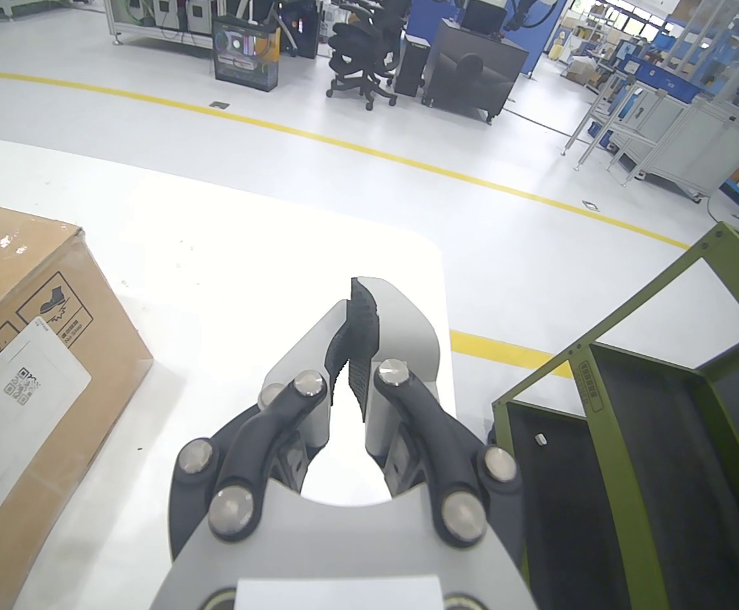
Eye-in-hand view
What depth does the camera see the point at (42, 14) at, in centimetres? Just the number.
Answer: 276.3
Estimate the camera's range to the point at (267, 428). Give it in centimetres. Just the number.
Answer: 7.2
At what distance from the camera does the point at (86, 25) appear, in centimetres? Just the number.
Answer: 267.9
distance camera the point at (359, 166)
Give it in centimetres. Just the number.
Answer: 189.7
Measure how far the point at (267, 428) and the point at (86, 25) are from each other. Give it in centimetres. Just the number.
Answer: 487.2
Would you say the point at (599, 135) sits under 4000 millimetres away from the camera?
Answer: yes
